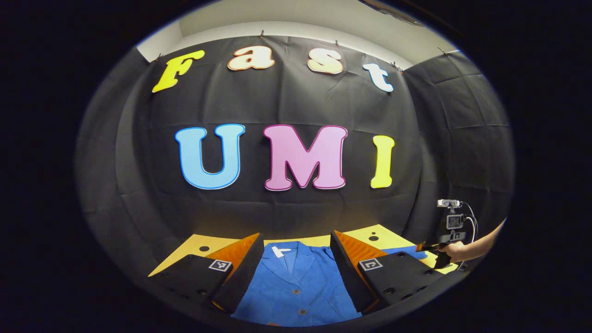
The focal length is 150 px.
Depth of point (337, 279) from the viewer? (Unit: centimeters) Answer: 32.5 centimeters
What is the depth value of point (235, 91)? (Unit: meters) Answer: 0.482 meters
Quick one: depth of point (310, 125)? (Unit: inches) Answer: 21.9 inches
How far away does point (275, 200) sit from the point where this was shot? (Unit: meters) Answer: 0.591 meters
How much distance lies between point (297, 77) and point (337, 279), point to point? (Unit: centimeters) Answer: 85.9 centimeters
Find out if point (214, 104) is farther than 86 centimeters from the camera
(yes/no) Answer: no
